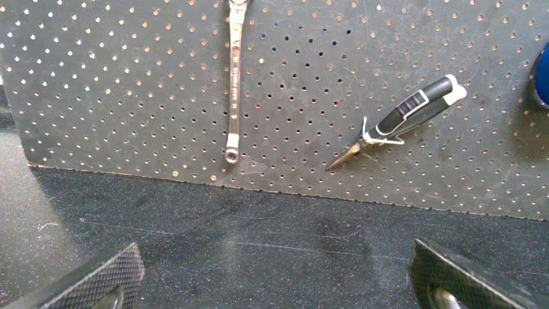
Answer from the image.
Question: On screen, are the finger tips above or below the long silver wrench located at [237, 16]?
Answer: below

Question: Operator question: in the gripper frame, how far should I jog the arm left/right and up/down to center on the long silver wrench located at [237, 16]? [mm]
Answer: left by 47; up by 74

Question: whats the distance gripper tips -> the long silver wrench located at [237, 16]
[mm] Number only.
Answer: 251

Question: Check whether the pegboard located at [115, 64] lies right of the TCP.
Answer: no

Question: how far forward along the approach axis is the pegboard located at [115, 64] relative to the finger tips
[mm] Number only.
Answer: 251

